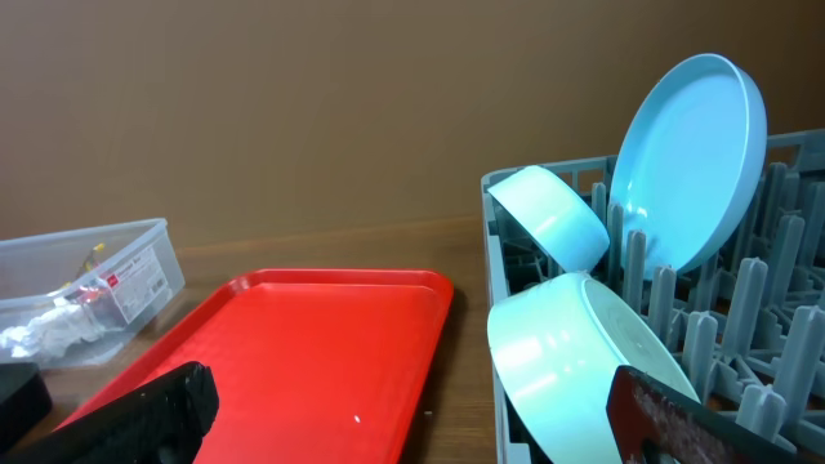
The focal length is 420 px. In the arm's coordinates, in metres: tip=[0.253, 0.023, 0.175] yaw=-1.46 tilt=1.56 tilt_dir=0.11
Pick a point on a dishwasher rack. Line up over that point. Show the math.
Dishwasher rack: at (786, 232)
Spot straight below the gripper: below the image
Error right in the image ≈ 0.259 m
Error up in the image ≈ 0.200 m
Image right, in the arm's axes = (cos(yaw), sin(yaw)) = (cos(-1.46), sin(-1.46)) = (0.111, -0.994)
Image up, in the arm's axes = (-sin(yaw), cos(yaw)) = (0.994, 0.111)
Move = error right × image right + error up × image up = 0.259 × (0.111, -0.994) + 0.200 × (0.994, 0.111) = (0.228, -0.235) m
Goal = tip + move = (0.253, 0.023) + (0.228, -0.235) = (0.481, -0.212) m
Distance to move = √(0.228² + (-0.235)²) = 0.327 m
Already lined up (within 0.02 m)? 0.327 ≥ 0.02, so no
